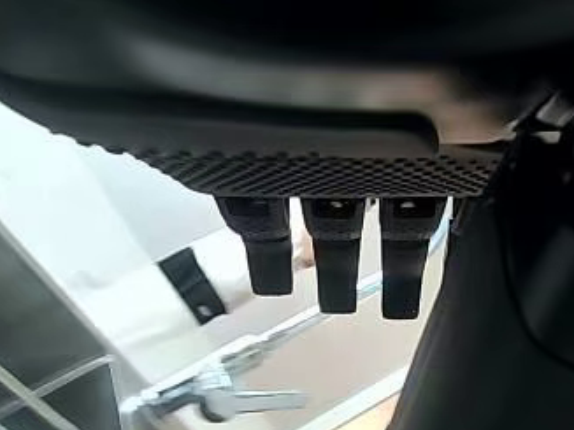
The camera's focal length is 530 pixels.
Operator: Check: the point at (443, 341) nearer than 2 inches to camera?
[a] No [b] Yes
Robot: a
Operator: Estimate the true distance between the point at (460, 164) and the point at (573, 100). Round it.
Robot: 1 inch
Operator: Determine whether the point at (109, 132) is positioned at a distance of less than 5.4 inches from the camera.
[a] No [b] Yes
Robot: b
